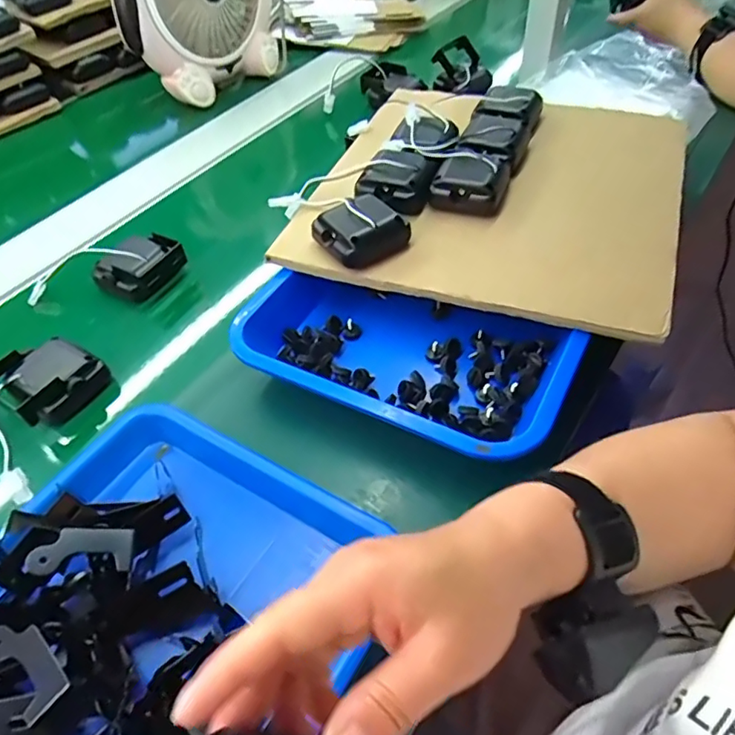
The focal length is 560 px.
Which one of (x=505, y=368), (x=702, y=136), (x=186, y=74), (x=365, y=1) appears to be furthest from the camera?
(x=365, y=1)

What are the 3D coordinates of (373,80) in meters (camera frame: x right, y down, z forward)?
(0.008, -0.414, 0.811)

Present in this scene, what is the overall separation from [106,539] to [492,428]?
0.266 metres

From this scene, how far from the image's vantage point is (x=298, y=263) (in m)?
0.500

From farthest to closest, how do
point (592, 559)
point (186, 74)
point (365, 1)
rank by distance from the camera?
point (365, 1) > point (186, 74) > point (592, 559)

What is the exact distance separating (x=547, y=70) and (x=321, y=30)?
399mm

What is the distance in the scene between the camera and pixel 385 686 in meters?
0.195

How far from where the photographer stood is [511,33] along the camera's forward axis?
5.940 feet

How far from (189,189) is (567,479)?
0.847m

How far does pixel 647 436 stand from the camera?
337 mm

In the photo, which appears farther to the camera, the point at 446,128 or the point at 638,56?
the point at 638,56

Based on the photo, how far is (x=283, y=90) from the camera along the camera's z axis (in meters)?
0.847

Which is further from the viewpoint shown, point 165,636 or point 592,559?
point 165,636

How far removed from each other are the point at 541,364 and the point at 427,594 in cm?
29.7

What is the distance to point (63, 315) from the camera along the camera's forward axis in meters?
0.576

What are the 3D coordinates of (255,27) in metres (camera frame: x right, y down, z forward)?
(-0.171, -0.521, 0.862)

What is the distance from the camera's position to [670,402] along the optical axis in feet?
3.846

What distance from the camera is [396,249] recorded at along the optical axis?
0.497m

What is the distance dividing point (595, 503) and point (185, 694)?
19.6 centimetres

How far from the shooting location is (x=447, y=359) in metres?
0.468

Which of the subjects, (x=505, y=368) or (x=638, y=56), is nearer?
(x=505, y=368)

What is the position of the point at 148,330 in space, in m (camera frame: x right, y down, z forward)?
(-0.224, -0.038, 0.576)

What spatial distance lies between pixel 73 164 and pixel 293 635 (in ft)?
3.337
